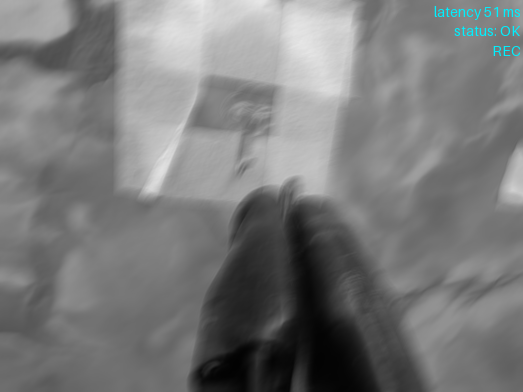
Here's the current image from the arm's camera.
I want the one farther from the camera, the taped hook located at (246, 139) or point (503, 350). Point (503, 350).
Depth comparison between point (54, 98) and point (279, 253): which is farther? Point (54, 98).
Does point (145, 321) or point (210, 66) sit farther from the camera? Point (145, 321).
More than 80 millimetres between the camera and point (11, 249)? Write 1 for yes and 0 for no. 1
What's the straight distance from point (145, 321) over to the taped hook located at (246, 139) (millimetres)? 107 millimetres.
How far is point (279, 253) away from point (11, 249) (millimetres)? 137 millimetres.
